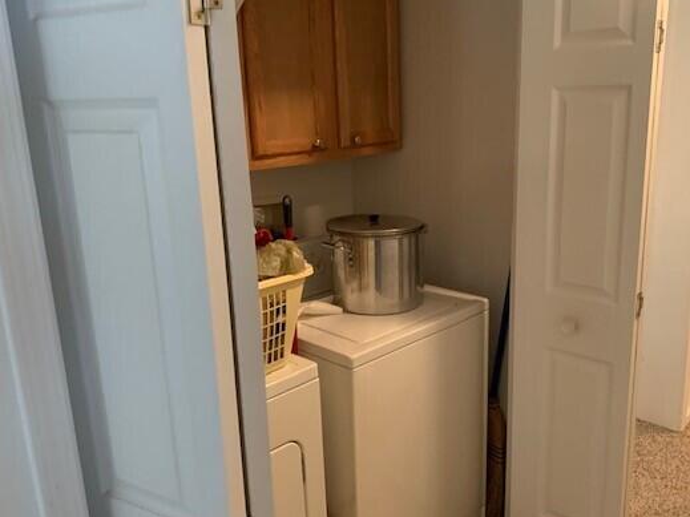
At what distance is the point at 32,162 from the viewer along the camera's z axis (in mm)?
975

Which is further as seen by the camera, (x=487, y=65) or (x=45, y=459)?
(x=487, y=65)

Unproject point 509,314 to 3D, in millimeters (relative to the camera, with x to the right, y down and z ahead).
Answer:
(547, 185, 2204)

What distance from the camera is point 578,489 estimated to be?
2.05m

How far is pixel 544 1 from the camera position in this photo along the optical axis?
1.82 metres

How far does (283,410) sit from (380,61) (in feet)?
4.34

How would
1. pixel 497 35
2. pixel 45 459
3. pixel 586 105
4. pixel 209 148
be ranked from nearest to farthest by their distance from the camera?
pixel 209 148 → pixel 45 459 → pixel 586 105 → pixel 497 35

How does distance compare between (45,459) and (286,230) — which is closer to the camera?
(45,459)

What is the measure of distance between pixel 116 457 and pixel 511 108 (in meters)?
1.74

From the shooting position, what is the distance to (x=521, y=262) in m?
2.02

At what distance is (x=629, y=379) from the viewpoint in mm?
1862

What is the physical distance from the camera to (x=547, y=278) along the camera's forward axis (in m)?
1.98

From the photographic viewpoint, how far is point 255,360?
3.03 ft

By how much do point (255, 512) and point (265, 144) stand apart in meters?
1.31

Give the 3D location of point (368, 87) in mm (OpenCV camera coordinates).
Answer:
(85, -606, 2376)

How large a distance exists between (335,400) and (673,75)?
1.96 meters

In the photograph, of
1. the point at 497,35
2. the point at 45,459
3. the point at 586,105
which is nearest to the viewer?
the point at 45,459

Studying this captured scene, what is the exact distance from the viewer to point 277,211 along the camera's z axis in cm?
243

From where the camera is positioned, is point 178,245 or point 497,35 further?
point 497,35

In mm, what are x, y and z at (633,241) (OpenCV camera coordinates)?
(774, -46, 1770)

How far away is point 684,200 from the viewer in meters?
2.78

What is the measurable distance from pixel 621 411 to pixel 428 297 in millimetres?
721

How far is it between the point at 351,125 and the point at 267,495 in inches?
62.2
